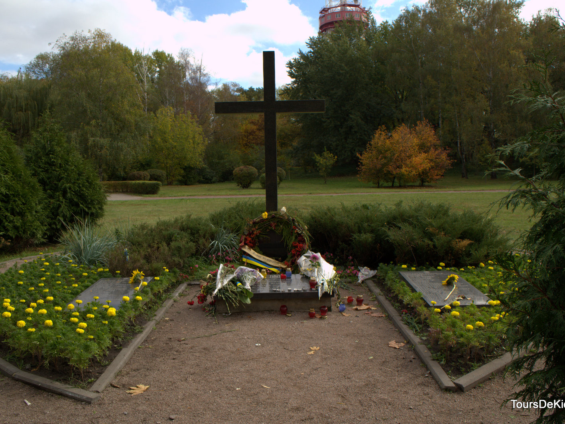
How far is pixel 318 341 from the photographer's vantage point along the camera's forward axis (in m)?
3.76

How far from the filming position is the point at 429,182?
83.6 ft

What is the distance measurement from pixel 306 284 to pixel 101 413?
2629 millimetres

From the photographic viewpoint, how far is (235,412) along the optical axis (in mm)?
2656

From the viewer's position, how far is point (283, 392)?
290cm

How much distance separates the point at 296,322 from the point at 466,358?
1659 millimetres

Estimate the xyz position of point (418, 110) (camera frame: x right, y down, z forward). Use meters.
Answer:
(10.13, -7.59, 30.36)

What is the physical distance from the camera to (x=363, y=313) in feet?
14.8

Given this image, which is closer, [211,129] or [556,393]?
[556,393]

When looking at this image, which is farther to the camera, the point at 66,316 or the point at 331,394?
the point at 66,316

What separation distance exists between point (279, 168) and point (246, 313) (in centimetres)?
2484

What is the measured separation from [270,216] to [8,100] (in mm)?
26211

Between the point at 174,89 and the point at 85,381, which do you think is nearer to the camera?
the point at 85,381

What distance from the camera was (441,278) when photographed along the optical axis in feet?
16.3

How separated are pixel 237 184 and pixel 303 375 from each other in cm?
2475

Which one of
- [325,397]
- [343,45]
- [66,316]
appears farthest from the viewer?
[343,45]

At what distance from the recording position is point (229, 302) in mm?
4543

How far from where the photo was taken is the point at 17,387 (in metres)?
2.91

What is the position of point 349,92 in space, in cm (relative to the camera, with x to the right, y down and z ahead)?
(562, -1000, 3386)

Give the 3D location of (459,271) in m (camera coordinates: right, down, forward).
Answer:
(2.32, 0.78, 5.35)

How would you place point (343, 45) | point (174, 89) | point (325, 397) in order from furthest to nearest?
1. point (174, 89)
2. point (343, 45)
3. point (325, 397)

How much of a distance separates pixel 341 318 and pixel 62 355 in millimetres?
2686

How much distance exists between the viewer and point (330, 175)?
35.4 meters
